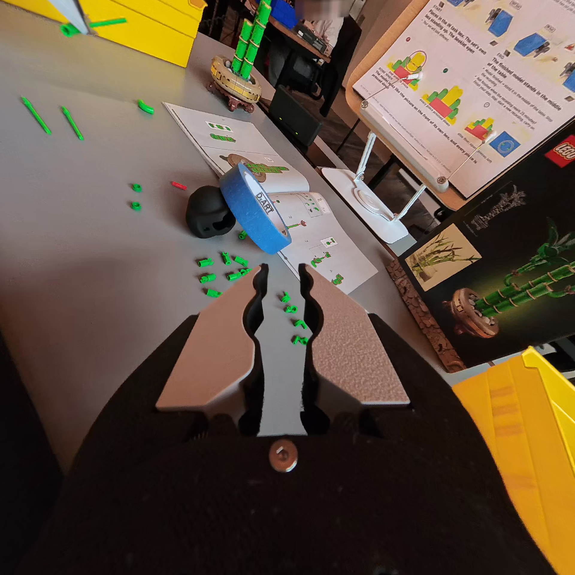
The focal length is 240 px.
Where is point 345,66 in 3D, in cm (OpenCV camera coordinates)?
(57.9, -220.2, 239.8)

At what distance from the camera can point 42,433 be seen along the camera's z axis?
12.2cm

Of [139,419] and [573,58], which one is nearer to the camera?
[139,419]

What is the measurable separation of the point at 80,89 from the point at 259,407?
41.0cm

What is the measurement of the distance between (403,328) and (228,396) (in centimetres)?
34.0

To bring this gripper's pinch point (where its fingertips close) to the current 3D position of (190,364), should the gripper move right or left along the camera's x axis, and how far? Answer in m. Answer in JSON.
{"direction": "left", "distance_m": 0.028}

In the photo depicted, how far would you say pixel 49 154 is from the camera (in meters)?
0.217

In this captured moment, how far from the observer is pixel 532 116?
34.0cm

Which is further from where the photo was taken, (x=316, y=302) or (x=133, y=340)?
(x=133, y=340)

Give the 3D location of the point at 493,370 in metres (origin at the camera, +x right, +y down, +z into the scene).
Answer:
(0.242, 0.098, 0.283)

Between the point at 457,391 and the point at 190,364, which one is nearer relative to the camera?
the point at 190,364

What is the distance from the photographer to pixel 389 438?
0.056 meters

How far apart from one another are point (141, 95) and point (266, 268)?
1.276ft

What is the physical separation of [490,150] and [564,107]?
0.084m

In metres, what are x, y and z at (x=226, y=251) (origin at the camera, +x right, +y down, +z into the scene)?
(-0.066, -0.039, 0.261)

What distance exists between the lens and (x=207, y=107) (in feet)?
1.406

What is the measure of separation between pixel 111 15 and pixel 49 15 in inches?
3.04

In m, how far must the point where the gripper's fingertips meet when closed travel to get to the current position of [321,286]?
0.047

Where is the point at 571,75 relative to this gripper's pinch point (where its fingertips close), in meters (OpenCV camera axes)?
(0.377, -0.267, 0.166)

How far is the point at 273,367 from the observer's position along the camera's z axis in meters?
0.213

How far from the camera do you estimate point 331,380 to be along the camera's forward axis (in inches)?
2.73

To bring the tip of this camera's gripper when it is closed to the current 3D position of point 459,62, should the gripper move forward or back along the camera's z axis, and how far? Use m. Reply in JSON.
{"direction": "forward", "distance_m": 0.218}

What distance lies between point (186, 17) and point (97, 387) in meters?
0.579

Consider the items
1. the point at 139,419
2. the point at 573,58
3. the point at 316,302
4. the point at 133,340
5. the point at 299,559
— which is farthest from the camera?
the point at 573,58

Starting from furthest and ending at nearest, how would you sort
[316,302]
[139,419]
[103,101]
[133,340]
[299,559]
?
[103,101], [133,340], [316,302], [139,419], [299,559]

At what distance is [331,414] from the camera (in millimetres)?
75

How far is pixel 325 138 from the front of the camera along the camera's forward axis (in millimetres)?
3261
